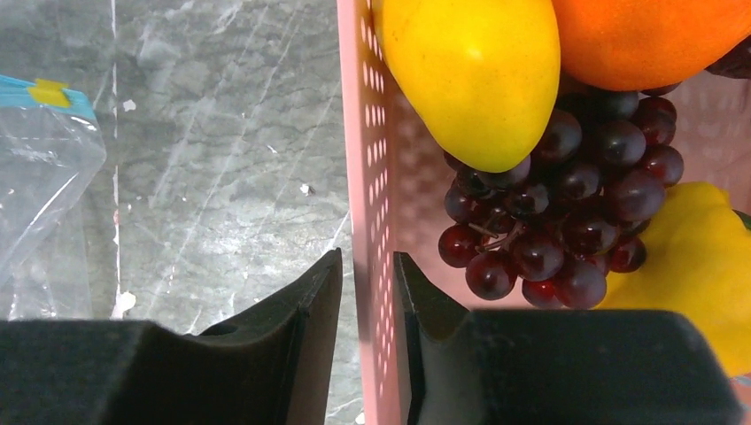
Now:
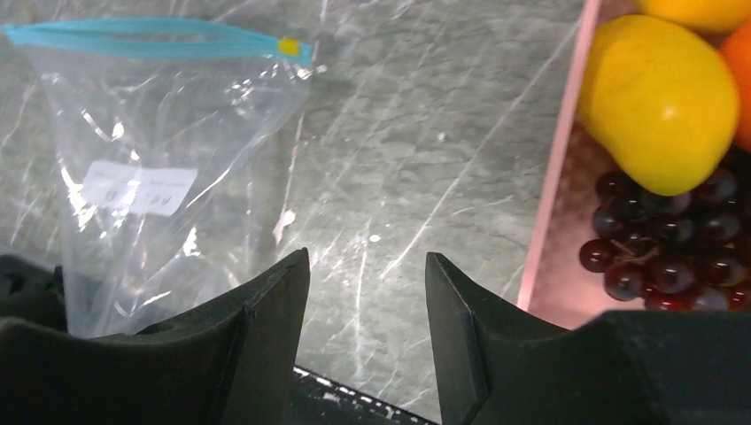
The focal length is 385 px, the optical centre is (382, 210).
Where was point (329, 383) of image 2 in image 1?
out of view
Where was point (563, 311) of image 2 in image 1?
hidden
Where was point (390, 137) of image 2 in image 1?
[240, 193]
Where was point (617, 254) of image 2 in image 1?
moved
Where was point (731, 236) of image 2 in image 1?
moved
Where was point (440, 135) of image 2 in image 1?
[302, 186]
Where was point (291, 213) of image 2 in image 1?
[130, 296]
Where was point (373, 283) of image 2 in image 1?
hidden
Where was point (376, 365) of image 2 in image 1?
out of view
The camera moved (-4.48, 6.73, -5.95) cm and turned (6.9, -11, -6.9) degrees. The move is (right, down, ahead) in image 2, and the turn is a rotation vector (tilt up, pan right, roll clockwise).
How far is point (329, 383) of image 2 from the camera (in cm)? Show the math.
Match in image 1: out of view, so can't triangulate
Depth by eye ≈ 33.6 cm
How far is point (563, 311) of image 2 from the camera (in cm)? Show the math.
Match in image 1: hidden, so can't triangulate
Depth by eye ≈ 27.3 cm
